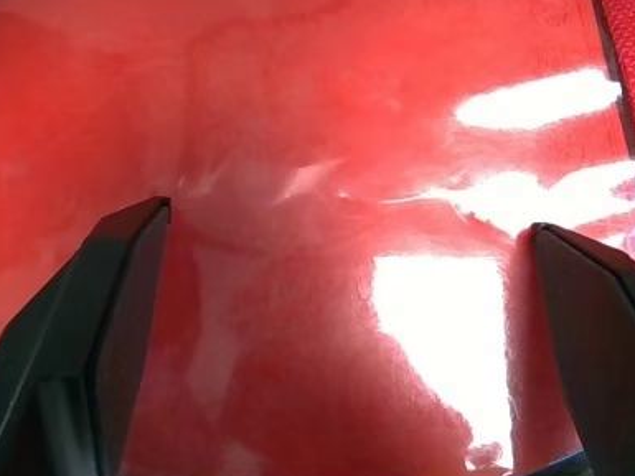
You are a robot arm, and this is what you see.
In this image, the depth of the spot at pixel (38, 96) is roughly 0.145 m.
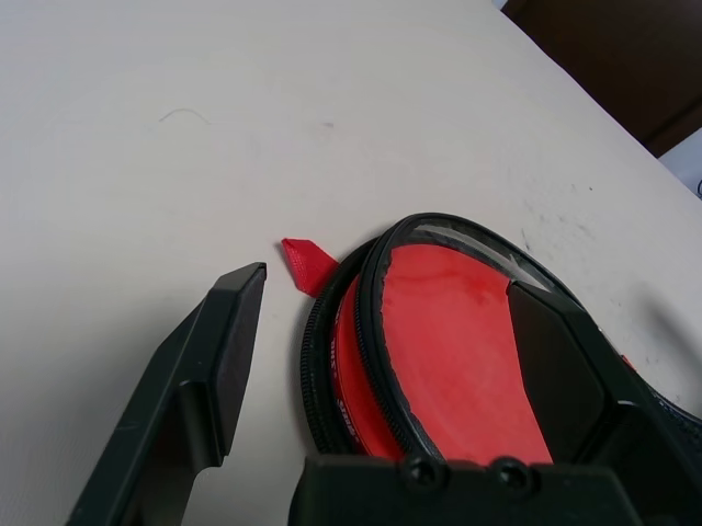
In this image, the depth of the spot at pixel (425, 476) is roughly 0.060 m.
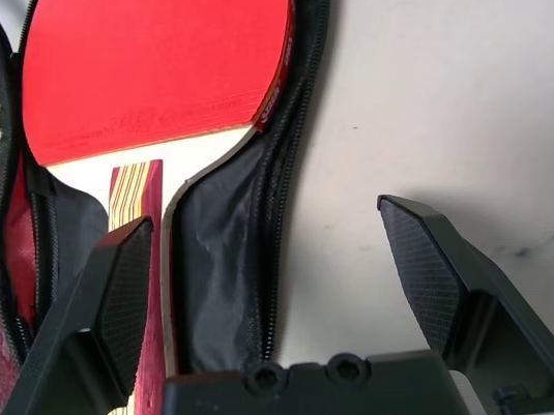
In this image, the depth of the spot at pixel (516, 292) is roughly 0.081 m.
